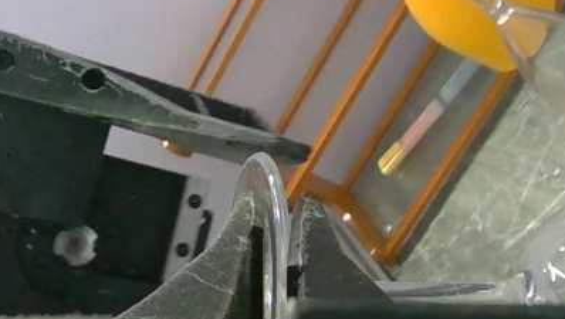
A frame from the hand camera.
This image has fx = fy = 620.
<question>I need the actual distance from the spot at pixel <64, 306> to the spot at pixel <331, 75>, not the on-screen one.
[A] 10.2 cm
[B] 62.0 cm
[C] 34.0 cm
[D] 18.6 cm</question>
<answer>[B]</answer>
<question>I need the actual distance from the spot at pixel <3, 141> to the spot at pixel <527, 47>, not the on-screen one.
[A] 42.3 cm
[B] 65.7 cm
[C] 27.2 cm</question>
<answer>[C]</answer>
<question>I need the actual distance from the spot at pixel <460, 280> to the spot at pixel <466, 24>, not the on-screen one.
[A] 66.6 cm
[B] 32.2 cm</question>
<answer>[B]</answer>
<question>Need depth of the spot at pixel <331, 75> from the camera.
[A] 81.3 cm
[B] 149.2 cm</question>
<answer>[A]</answer>
